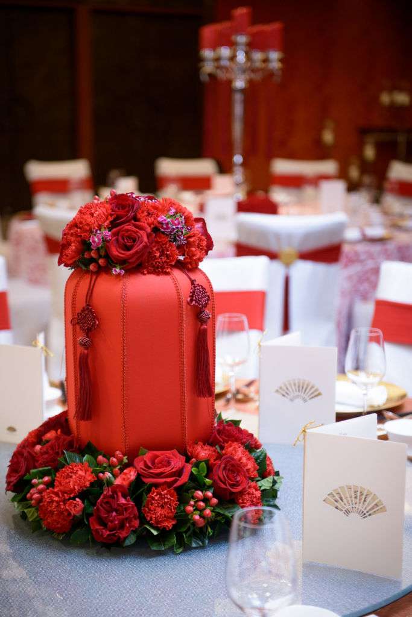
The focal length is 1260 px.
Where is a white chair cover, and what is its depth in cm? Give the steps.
Location: (57, 285)
Endpoints: (52, 208), (57, 381)
Span in the image = √((57 − 52)² + (381 − 208)²) = 173 px
Physical span ≈ 57.8 cm
Distance from the camera = focal length × physical span ÷ span in the image = 1260 × 57.8 ÷ 173 = 421.0 cm
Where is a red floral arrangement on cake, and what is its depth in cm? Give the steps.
Location: (139, 487)
Endpoints: (6, 489), (278, 485)
Span in the image = √((278 − 6)² + (489 − 485)²) = 272 px
Physical span ≈ 40.5 cm
Distance from the camera = focal length × physical span ÷ span in the image = 1260 × 40.5 ÷ 272 = 187.6 cm
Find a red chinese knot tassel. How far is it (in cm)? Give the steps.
Location: (85, 343)
Endpoints: (82, 419), (90, 278)
Span in the image = √((90 − 82)² + (419 − 278)²) = 141 px
Physical span ≈ 21.3 cm
Distance from the camera = focal length × physical span ÷ span in the image = 1260 × 21.3 ÷ 141 = 190.3 cm
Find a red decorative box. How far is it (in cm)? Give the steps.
Location: (138, 361)
Endpoints: (131, 271), (149, 448)
Span in the image = √((149 − 131)² + (448 − 271)²) = 178 px
Physical span ≈ 27.1 cm
Distance from the camera = focal length × physical span ÷ span in the image = 1260 × 27.1 ÷ 178 = 191.8 cm
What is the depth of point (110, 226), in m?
1.927
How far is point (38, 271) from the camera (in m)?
5.074
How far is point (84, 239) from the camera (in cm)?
192.7
